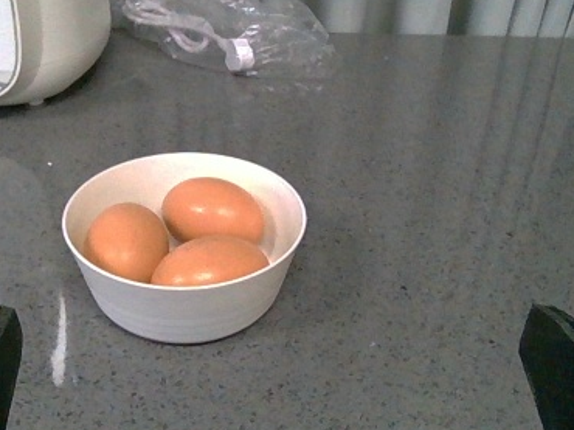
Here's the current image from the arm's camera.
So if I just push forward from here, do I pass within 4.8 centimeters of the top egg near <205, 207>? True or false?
False
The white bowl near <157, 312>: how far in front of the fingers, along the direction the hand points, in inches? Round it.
5 inches
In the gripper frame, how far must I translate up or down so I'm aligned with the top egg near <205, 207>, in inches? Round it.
Down by 4 inches
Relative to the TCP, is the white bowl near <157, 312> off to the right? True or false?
False
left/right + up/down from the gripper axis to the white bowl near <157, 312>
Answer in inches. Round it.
Left by 1 inch / down by 4 inches
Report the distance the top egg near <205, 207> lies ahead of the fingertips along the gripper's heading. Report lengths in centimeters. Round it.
20 centimeters
